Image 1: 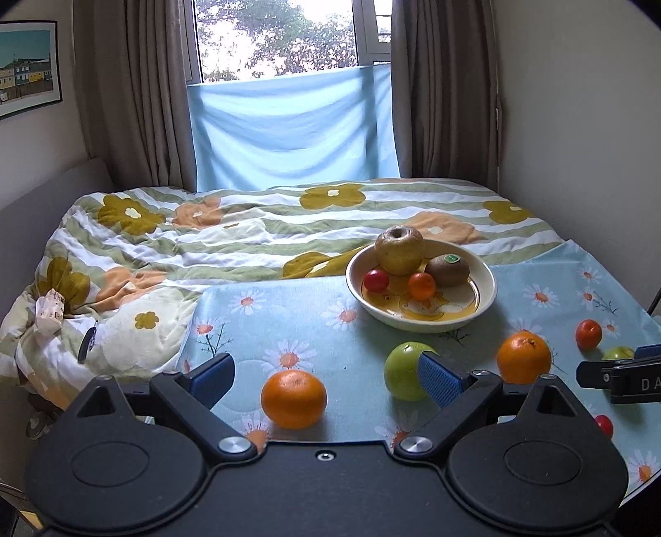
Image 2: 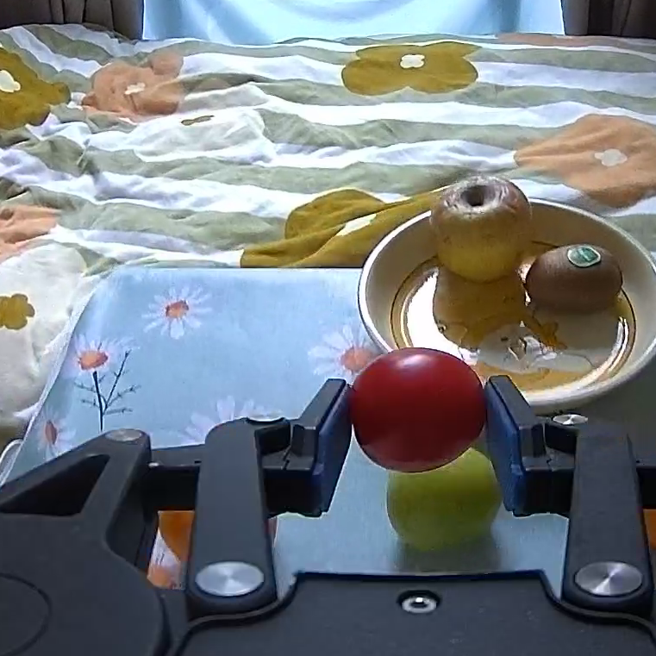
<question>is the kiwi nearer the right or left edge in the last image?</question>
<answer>right</answer>
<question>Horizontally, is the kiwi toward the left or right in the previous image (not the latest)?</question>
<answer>right</answer>
